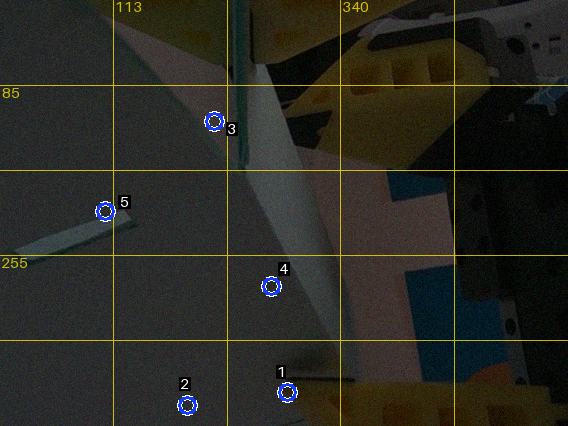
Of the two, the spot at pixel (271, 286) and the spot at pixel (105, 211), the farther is the spot at pixel (271, 286).
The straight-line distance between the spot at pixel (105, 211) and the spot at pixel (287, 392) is 78 millimetres.
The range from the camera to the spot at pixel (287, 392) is 132 millimetres.
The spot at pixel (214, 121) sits 453 millimetres from the camera.
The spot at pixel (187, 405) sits 155 millimetres from the camera.
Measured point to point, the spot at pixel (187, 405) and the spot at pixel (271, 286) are 72 millimetres apart.
